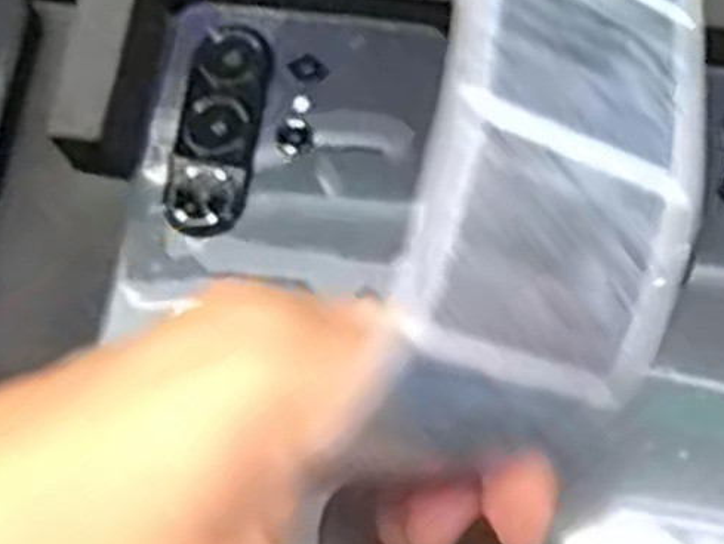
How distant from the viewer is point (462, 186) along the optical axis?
17.9 centimetres

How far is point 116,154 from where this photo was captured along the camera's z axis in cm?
32.7

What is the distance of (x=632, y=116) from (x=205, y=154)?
156 mm

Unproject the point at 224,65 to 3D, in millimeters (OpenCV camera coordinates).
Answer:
(-35, -55, 333)

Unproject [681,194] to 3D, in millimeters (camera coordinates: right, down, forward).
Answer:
(54, -13, 194)

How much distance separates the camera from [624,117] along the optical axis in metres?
0.193

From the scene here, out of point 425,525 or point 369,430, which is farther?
point 425,525

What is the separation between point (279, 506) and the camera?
0.194 metres

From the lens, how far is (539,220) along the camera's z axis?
0.183 meters

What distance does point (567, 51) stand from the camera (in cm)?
19.5

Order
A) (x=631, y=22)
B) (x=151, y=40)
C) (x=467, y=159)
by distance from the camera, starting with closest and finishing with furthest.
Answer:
(x=467, y=159) → (x=631, y=22) → (x=151, y=40)

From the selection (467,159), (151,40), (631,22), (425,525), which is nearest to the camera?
(467,159)

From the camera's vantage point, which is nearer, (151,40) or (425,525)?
(425,525)

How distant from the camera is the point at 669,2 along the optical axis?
0.211 metres

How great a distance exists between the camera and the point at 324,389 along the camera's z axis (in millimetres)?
186

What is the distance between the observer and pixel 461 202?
0.179 metres

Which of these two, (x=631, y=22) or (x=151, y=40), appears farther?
(x=151, y=40)

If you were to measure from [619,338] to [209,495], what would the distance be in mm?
70

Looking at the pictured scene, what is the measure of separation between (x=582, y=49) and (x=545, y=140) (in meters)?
0.021

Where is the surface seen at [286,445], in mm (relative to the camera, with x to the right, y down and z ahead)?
(-11, 27, 188)

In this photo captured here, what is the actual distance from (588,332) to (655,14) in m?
0.061

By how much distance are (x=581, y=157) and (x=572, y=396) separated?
3.9 cm
